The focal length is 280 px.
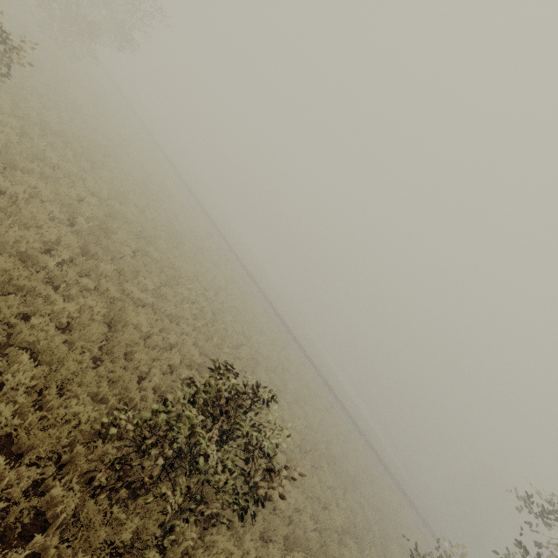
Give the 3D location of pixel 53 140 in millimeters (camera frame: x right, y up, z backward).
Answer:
(-8741, 5359, -10820)

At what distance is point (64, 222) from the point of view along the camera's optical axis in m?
8.69

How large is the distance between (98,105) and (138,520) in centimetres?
2695

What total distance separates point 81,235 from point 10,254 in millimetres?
2983

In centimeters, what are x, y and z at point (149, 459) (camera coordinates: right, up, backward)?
(-232, -323, -500)

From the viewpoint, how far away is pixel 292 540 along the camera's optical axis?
820cm

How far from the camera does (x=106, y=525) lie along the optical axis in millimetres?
4660

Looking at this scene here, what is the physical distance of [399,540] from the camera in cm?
1834

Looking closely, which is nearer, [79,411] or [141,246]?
[79,411]

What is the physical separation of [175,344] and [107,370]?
10.8 feet

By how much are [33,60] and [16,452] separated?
1941cm

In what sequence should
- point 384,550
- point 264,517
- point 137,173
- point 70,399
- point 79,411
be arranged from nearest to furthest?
1. point 79,411
2. point 70,399
3. point 264,517
4. point 384,550
5. point 137,173

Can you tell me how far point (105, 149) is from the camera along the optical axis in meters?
15.5

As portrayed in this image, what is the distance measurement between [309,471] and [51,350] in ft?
39.2

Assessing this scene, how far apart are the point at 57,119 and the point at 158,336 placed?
38.7 ft

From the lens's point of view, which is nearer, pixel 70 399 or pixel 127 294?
pixel 70 399

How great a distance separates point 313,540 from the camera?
9039 mm

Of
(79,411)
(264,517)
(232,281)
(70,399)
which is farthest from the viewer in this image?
(232,281)

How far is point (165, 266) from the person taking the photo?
12.7 metres

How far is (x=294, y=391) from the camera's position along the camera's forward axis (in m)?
18.2

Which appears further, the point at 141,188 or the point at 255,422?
the point at 141,188

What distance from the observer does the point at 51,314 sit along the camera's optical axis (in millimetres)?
6129
